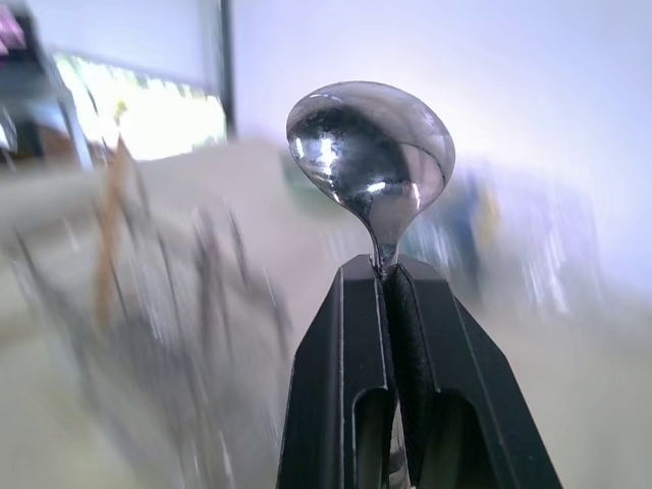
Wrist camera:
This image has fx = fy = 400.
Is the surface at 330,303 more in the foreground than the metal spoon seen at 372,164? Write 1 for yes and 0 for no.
1

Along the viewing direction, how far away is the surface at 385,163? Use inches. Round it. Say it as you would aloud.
Four inches.

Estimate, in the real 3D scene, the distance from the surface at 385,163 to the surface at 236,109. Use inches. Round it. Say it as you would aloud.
Thirty-five inches.

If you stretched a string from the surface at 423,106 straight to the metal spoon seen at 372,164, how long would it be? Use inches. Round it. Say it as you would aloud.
One inch.

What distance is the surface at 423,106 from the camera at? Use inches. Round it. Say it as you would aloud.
Four inches.

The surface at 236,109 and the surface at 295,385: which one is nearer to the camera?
The surface at 295,385.

